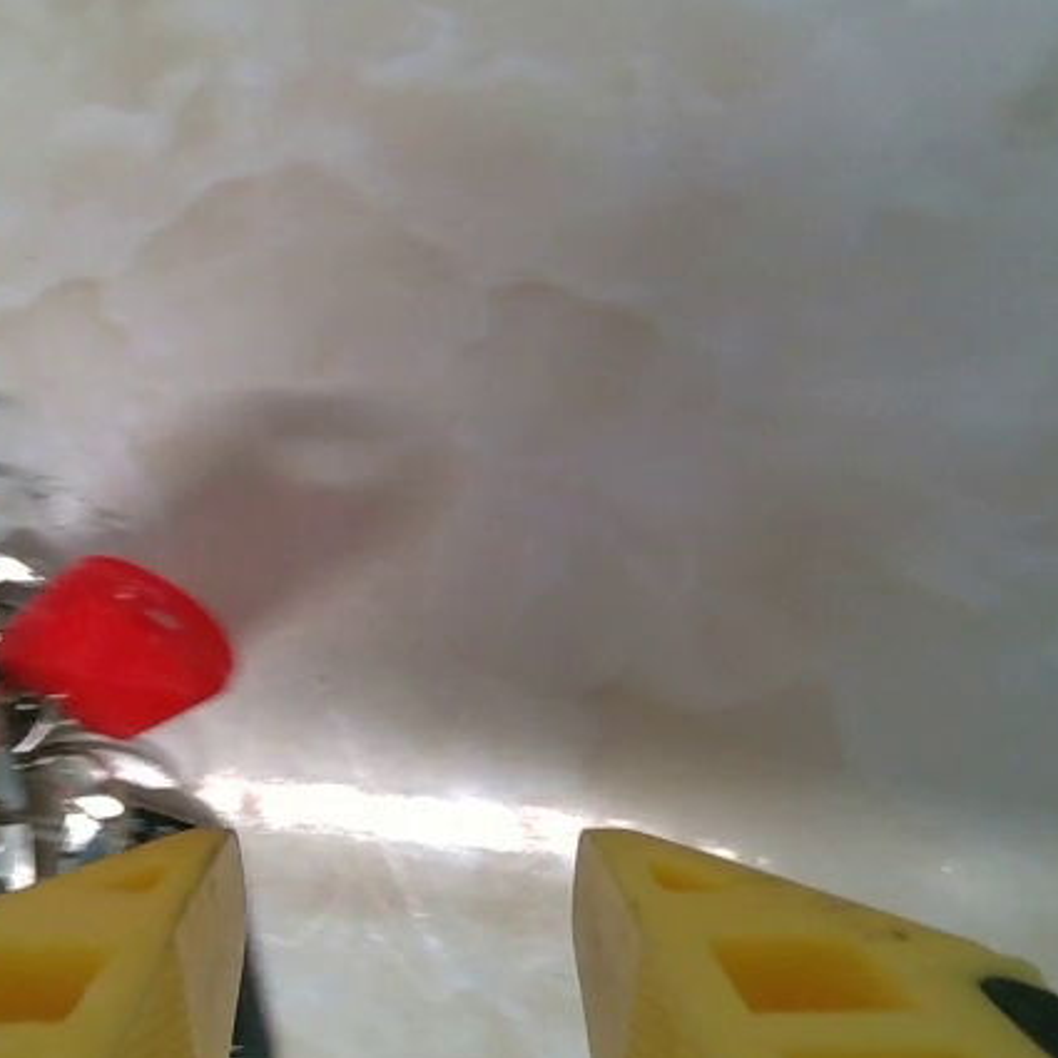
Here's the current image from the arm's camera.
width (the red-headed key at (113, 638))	0.026 metres
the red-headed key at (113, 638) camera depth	0.122 metres
